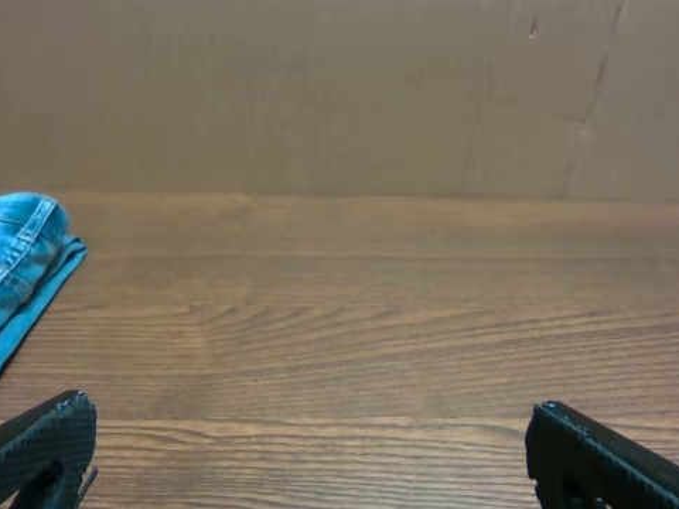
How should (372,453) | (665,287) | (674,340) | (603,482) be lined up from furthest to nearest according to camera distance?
(665,287) → (674,340) → (372,453) → (603,482)

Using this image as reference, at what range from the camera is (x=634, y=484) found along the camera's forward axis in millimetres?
68

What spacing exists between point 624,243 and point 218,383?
0.49m

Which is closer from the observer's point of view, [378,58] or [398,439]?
[398,439]

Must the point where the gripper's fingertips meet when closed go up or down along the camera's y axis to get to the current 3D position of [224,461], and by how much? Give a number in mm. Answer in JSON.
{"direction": "down", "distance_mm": 88}

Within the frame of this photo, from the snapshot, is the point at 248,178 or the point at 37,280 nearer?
the point at 37,280

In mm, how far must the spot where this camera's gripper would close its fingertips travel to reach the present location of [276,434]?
210

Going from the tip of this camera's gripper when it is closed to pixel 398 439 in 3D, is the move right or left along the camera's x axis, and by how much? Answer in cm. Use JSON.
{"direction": "right", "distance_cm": 4.3}

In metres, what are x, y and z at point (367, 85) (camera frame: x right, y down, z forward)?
(0.033, -0.207, 0.564)

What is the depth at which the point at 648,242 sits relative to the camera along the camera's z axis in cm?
55.7

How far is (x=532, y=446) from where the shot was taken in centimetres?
9.7

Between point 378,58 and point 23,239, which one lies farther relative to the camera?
point 378,58

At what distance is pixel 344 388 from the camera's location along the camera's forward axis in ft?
1.07

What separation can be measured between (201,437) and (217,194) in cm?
38.7

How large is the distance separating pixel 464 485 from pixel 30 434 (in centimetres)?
25.2

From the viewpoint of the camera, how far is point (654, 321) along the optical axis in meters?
0.42

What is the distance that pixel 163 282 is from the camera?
0.42m

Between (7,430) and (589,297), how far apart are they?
475 mm

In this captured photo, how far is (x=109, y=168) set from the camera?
58.5 centimetres

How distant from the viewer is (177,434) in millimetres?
281

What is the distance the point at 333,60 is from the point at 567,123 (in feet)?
1.04

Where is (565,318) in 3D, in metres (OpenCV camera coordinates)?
(0.198, 0.057, 0.414)

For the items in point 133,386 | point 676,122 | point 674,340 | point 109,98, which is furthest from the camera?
point 676,122

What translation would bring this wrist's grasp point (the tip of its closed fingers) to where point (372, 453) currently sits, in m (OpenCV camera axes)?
(0.026, 0.087, 0.186)

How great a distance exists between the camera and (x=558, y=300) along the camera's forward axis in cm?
43.8

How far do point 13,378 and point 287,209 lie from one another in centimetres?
34.3

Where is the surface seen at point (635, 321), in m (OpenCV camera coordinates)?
(0.262, 0.059, 0.417)
